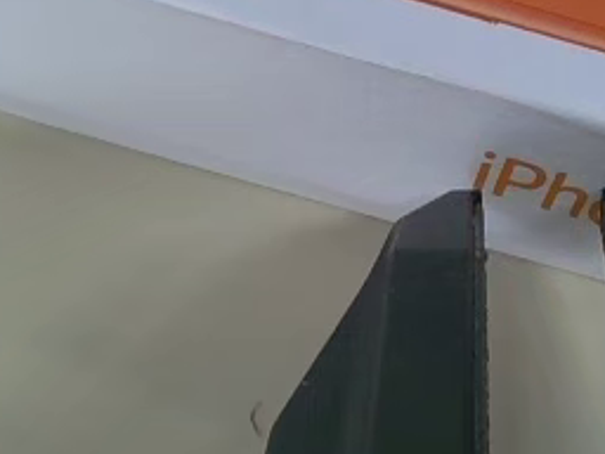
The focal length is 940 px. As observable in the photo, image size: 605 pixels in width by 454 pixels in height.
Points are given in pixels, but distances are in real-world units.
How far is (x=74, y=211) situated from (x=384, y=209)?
0.038 m

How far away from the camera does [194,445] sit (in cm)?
10.4

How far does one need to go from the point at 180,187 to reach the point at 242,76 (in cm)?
2.4

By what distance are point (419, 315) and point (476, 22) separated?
3.9 centimetres

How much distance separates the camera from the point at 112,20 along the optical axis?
101mm

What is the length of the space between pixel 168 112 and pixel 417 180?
0.030 m

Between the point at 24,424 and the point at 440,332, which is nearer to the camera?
the point at 440,332

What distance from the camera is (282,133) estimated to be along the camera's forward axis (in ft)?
0.357

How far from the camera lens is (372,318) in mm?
74

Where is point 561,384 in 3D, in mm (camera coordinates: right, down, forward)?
(31, 19, 112)

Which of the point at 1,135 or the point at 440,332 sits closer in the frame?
the point at 440,332

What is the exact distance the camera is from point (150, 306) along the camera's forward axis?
0.113 metres

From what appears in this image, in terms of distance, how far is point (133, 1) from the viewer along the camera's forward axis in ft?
0.318

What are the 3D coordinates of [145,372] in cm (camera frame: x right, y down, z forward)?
(-1.7, 1.6, 10.8)

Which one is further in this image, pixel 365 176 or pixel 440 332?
pixel 365 176

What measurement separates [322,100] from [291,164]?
0.015 m

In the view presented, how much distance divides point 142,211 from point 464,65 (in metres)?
0.047

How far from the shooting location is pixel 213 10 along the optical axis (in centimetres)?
9.5

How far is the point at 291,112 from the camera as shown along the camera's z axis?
0.344ft

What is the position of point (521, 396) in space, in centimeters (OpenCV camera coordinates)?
(2.6, 2.0, 11.0)

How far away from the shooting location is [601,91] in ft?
0.301
